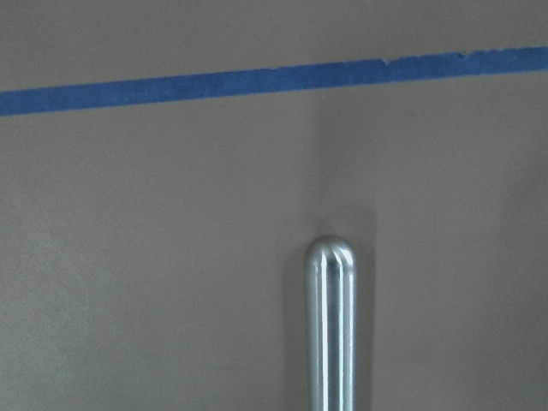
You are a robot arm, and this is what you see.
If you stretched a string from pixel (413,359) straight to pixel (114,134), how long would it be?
19.6 cm

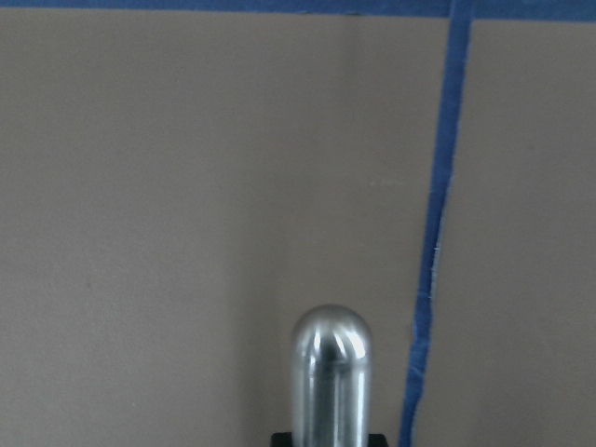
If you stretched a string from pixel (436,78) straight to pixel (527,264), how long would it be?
10.2 cm

